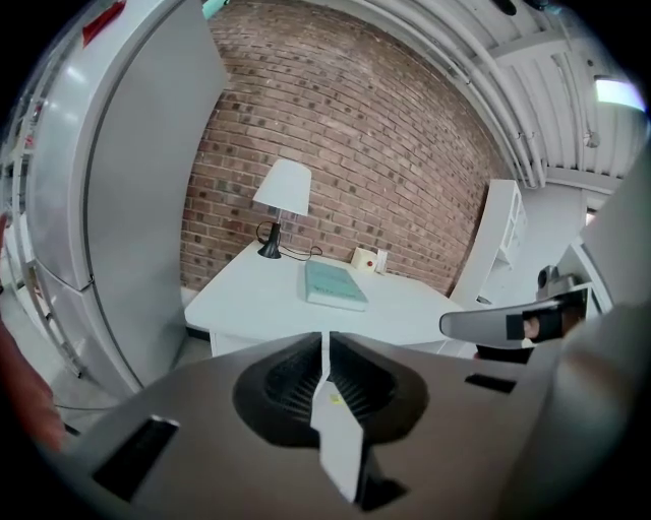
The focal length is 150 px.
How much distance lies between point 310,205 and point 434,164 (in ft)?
2.931

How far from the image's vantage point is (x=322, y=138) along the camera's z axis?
0.629 m

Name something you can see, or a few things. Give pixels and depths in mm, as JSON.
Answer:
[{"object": "lamp", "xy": [282, 192], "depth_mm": 451}]

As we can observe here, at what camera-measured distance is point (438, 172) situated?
0.828 meters

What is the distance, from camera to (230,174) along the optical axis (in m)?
0.584

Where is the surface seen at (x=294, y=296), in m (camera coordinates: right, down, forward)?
(-0.077, 0.090, 0.362)

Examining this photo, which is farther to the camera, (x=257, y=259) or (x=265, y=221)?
(x=265, y=221)

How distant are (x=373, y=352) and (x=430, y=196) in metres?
1.156

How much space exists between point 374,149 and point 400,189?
10.73 inches

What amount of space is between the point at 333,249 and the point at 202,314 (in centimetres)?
68.8

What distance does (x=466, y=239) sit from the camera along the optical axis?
3.628 ft

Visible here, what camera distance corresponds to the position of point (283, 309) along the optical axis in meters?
0.299

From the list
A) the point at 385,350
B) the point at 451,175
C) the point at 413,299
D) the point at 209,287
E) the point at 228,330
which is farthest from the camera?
the point at 451,175

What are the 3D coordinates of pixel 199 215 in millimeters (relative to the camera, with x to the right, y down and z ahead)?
(-610, -211, 602)

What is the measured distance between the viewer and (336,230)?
0.800m

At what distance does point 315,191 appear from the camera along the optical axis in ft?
2.331

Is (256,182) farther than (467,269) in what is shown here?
No

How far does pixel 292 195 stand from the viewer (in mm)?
466
